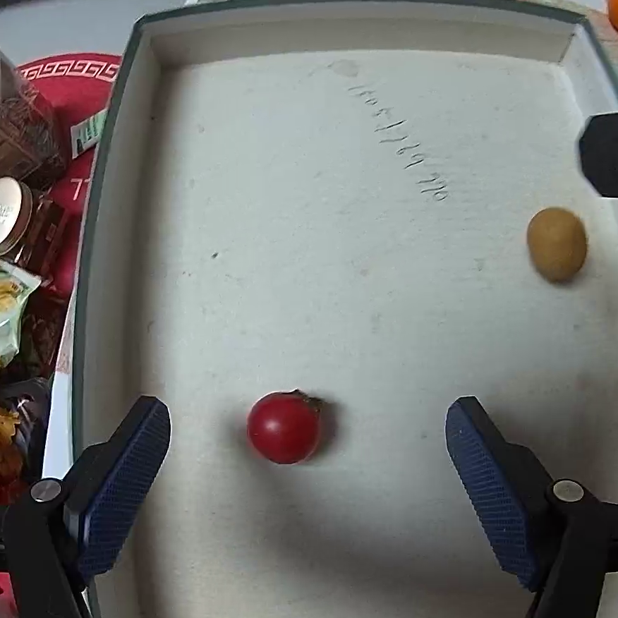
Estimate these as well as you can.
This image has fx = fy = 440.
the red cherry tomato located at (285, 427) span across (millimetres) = 24
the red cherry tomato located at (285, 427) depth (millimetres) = 123
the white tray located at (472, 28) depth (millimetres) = 165
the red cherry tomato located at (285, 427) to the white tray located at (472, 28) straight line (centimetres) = 18.5
